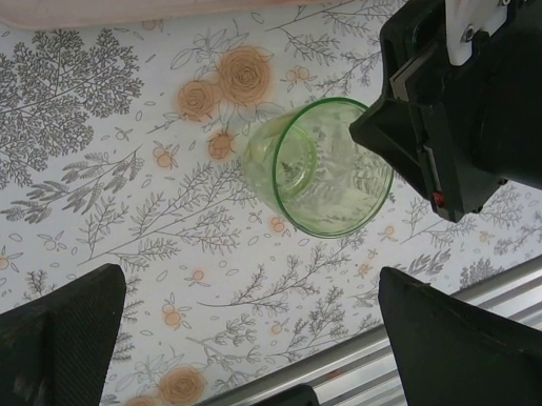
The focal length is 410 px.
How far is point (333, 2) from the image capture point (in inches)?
13.12

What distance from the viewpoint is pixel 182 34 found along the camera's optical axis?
304 mm

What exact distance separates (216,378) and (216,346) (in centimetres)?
3.1

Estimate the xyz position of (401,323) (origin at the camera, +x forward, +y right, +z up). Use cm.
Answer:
(12.6, 4.0, -3.7)

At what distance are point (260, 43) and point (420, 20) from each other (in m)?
0.189

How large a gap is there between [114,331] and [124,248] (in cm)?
19.2

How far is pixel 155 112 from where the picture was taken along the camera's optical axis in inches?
12.08

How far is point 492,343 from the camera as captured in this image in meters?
0.080

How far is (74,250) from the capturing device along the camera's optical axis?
12.03 inches

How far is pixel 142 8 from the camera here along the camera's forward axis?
291 mm

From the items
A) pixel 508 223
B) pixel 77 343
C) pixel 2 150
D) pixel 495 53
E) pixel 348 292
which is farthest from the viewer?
pixel 508 223

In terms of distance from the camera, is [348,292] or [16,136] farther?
[348,292]

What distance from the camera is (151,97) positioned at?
0.304m

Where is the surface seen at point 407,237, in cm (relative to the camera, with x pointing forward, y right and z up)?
(39.1, 12.7, -3.2)

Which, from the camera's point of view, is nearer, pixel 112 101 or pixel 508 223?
pixel 112 101

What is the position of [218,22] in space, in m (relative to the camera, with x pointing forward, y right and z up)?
(0.310, -0.039, 0.134)

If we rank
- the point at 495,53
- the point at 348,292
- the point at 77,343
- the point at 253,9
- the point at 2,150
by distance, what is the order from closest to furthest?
the point at 77,343 → the point at 495,53 → the point at 2,150 → the point at 253,9 → the point at 348,292

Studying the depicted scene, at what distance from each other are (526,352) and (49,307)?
0.101 metres

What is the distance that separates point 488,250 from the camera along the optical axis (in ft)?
1.384

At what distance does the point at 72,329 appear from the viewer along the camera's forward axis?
0.336 ft

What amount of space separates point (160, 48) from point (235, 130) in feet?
0.265

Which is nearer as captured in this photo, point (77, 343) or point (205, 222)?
point (77, 343)

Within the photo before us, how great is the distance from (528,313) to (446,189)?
356 millimetres
